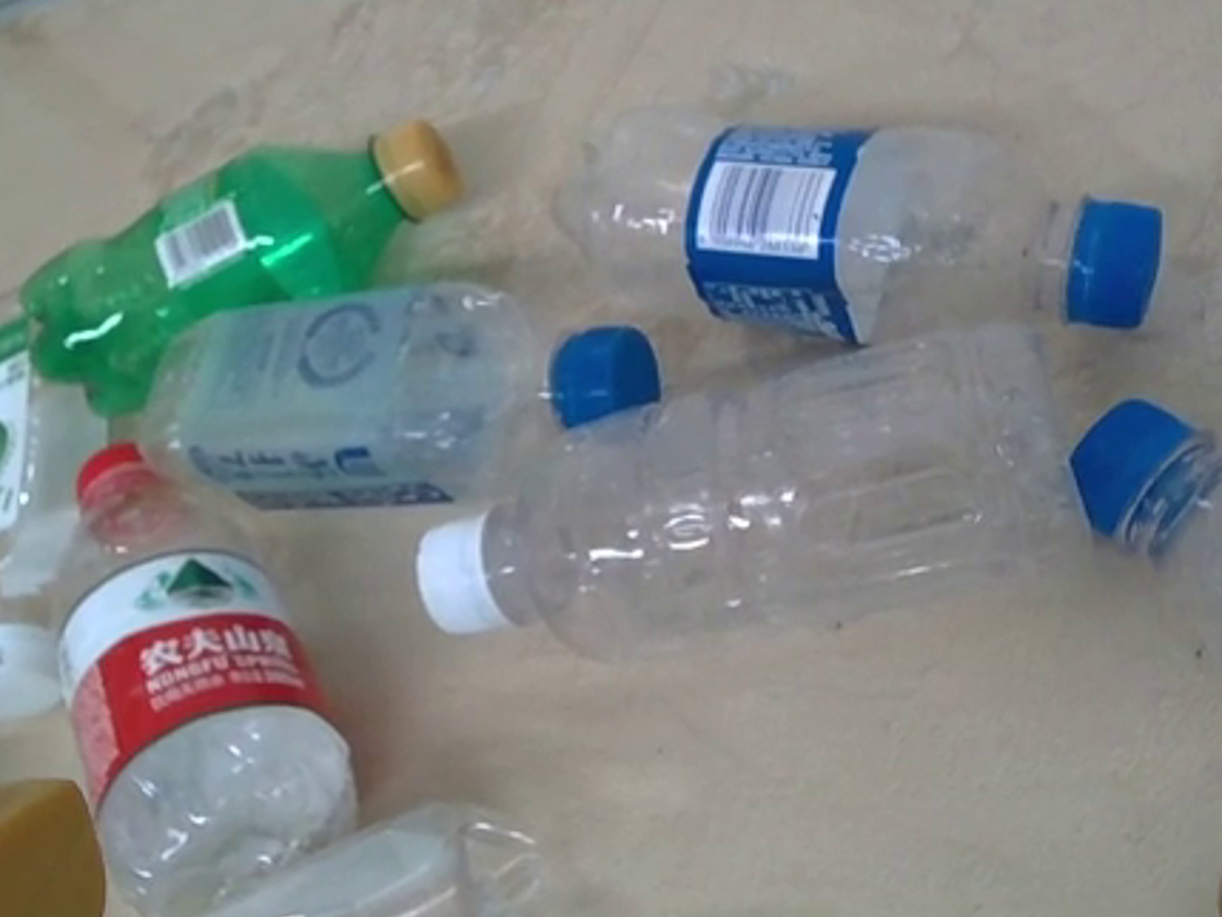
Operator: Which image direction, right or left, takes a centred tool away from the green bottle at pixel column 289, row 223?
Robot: right
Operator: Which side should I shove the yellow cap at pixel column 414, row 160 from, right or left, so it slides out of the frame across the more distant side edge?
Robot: left
